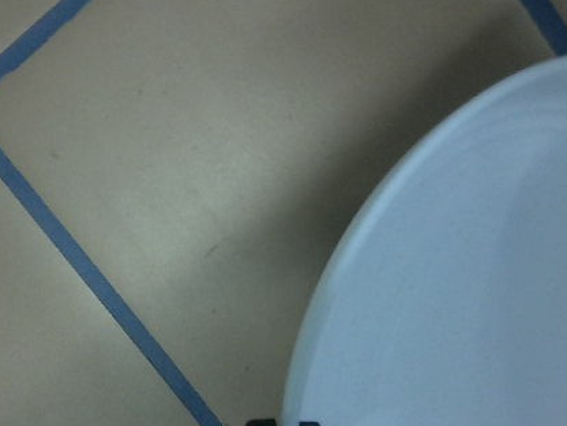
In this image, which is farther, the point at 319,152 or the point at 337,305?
the point at 319,152

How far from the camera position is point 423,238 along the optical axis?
0.173 meters

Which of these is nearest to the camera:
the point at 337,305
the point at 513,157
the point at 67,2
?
the point at 337,305

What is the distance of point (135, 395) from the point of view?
1.030 ft

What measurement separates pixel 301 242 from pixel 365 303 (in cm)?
13.2

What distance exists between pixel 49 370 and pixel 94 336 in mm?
31

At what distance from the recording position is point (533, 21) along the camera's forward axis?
0.281 m

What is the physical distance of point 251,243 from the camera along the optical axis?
300mm

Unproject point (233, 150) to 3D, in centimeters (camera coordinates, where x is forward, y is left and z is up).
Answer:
(29.3, 2.3, 2.9)

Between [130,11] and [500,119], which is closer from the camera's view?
[500,119]

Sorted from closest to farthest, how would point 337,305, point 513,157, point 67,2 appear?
point 337,305 → point 513,157 → point 67,2

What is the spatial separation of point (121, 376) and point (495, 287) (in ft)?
0.642

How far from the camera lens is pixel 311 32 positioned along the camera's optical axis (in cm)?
28.3

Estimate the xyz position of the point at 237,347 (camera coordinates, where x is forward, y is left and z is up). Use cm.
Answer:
(30.9, 2.2, -6.6)

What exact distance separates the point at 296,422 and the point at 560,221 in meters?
0.105

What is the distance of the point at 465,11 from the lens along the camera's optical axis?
28.1 cm

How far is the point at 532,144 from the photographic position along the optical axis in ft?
0.607

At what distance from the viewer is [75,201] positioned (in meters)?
0.298

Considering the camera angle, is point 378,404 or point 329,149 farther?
point 329,149

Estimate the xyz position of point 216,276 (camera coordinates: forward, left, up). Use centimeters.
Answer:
(30.3, 3.3, -3.1)

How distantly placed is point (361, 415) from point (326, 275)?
0.150 ft

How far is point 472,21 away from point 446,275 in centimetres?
14.4

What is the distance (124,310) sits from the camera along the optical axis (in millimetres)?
306
